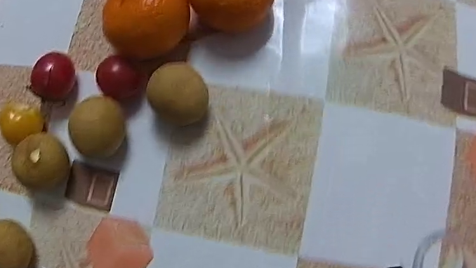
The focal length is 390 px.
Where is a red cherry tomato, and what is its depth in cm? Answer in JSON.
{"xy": [117, 74], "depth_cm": 15.9}
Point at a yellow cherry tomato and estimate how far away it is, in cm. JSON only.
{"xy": [21, 120], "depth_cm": 16.4}
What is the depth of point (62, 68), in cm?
16.6
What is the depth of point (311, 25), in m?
0.165
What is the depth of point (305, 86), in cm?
16.3
